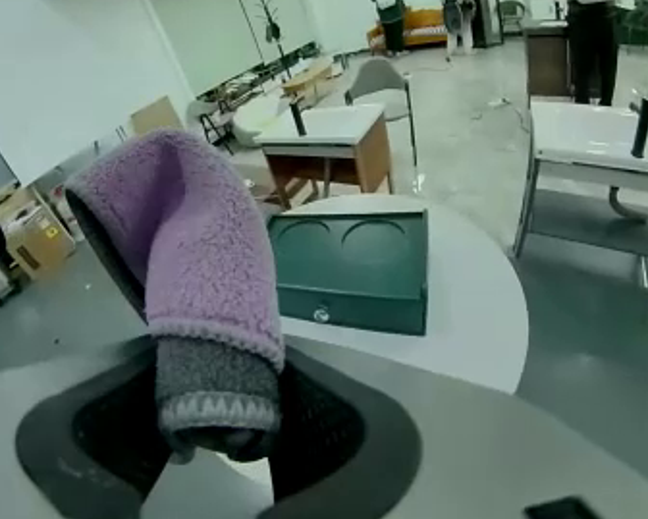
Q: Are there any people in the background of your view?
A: Yes, there are people standing at the far side of the room.
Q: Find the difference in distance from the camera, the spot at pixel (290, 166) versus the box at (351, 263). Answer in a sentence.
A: The spot at pixel (290, 166) sits deeper in the scene than the box at (351, 263), by 1.34 m.
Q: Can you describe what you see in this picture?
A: My gripper is holding a fuzzy purple and grey cloth above a round white table with a dark green box on it, in a large room with desks, chairs and people in the background.
